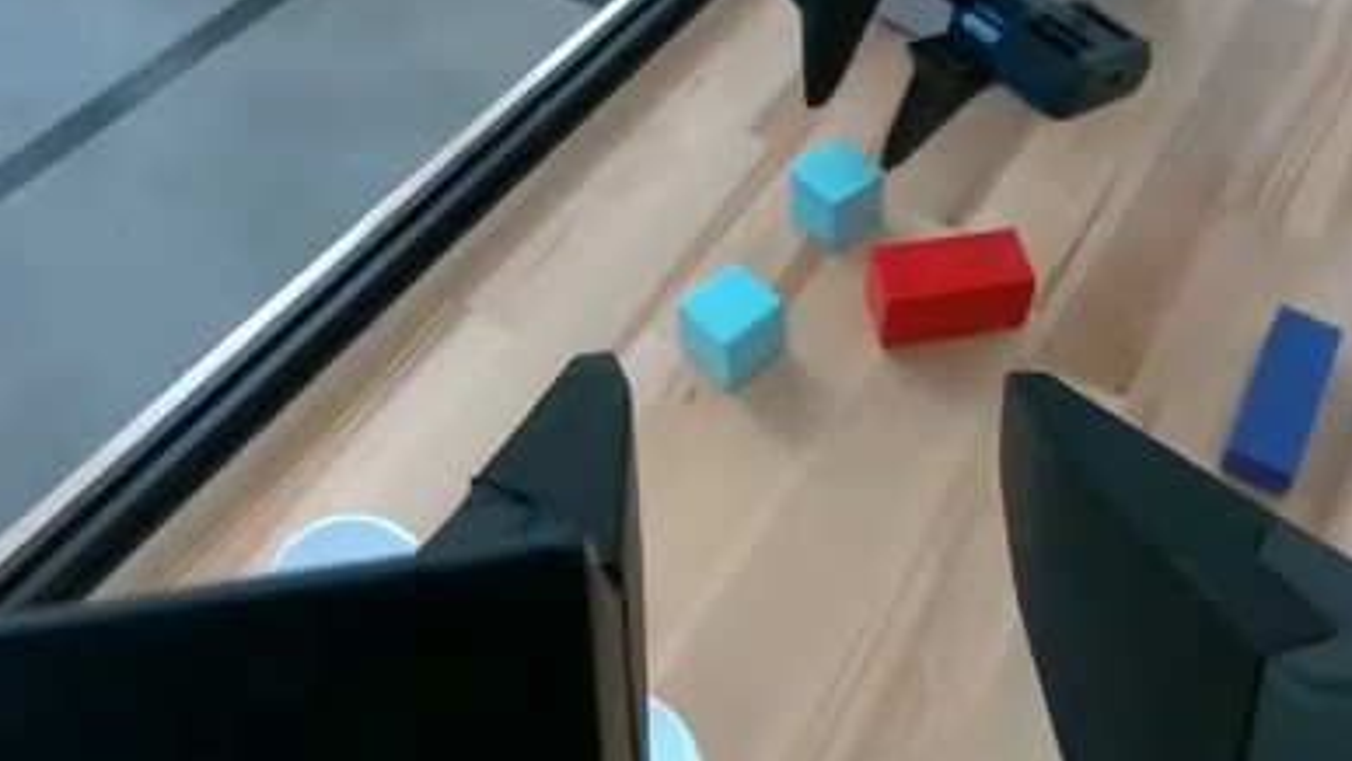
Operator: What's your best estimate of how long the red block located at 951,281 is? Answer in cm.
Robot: 6.4 centimetres.
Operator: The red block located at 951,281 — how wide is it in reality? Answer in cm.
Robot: 3.8 centimetres.
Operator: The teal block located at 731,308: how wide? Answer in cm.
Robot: 4.0 centimetres.
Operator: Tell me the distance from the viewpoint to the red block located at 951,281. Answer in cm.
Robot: 43.5 centimetres.
